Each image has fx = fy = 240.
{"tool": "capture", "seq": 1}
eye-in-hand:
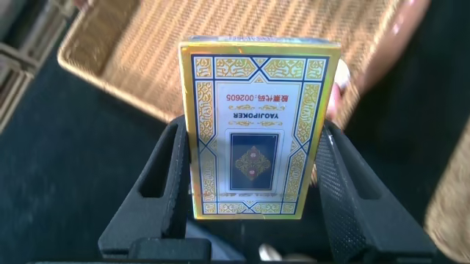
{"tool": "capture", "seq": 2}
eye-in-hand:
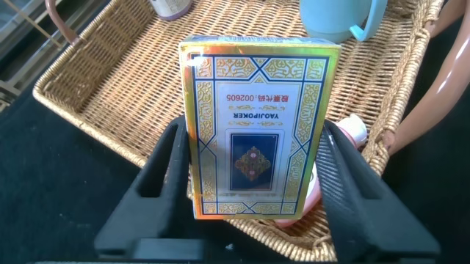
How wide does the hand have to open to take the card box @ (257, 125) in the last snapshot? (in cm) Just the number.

6.6

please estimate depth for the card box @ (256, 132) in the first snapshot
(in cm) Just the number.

11.8

